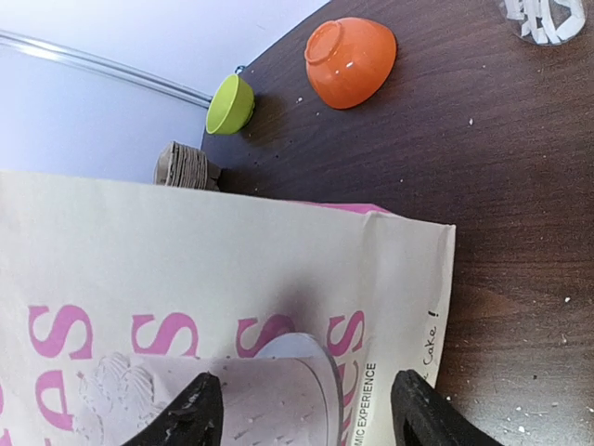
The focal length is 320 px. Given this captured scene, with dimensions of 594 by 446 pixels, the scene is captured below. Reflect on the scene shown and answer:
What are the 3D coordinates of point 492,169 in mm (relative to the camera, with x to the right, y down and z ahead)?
(141, -37, 201)

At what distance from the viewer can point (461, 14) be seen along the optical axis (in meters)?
0.233

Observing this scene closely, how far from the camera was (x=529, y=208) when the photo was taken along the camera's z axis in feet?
0.576

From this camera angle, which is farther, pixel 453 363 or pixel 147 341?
pixel 453 363

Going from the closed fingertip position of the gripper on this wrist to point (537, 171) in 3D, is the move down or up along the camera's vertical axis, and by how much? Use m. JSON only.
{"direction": "up", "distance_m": 0.088}

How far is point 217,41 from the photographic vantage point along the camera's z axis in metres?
0.549

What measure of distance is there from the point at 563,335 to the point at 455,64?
0.766 feet

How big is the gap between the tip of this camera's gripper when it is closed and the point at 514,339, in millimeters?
160

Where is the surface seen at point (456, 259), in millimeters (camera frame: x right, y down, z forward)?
(114, 29, 213)

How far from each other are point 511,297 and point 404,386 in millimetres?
141

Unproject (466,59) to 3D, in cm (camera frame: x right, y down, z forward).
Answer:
(14.6, -14.3, 22.8)

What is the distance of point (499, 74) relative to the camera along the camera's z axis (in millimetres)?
202

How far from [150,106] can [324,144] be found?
550 millimetres

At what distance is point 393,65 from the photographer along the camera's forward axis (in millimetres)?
293

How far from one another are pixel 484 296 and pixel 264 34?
560 millimetres

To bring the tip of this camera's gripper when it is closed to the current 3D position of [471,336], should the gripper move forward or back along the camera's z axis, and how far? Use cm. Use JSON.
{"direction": "forward", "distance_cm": 9.8}

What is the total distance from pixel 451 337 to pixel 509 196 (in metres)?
0.110

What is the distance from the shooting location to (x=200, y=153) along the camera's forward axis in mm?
516

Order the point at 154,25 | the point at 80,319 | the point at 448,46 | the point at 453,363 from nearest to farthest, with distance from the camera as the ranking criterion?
1. the point at 80,319
2. the point at 453,363
3. the point at 448,46
4. the point at 154,25

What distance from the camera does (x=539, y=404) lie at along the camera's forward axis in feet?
0.454

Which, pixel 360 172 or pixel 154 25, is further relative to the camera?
pixel 154 25

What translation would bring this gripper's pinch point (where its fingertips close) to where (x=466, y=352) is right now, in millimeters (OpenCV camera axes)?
(116, 39, 98)

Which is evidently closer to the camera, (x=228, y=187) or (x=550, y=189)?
(x=550, y=189)

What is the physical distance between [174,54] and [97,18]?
193 mm

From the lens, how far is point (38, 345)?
6.6cm

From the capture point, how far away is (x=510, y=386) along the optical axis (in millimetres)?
158

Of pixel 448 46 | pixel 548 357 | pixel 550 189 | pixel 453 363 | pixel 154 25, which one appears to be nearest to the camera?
pixel 548 357
